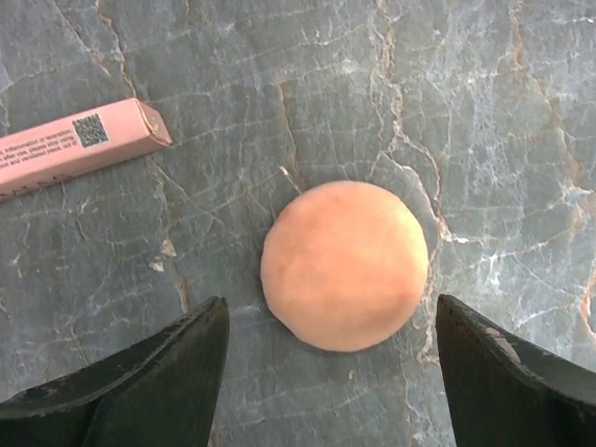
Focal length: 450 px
[INFO] fingertips to the pink stick box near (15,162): 4 in
[INFO] the round peach puff distance from viewpoint: 6 in
